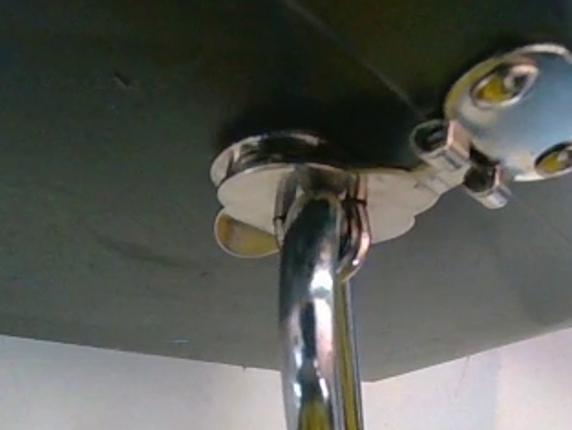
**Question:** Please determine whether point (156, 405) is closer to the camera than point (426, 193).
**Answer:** No

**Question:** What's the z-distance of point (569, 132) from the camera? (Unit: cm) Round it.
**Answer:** Roughly 6 centimetres

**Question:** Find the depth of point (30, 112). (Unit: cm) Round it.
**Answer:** Roughly 7 centimetres

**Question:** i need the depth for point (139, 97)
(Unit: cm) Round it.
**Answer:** Roughly 6 centimetres

